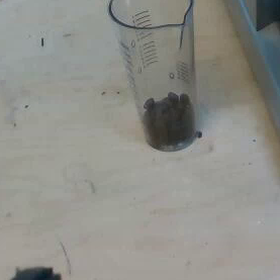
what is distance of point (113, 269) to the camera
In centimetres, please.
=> 38.5 centimetres.
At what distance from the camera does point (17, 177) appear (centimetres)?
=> 45.2 centimetres.
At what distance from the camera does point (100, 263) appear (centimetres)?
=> 39.0 centimetres.
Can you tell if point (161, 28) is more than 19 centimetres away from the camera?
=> Yes.
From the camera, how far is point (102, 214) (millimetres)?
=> 416 millimetres.
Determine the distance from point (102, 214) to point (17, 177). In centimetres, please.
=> 7.5 centimetres.
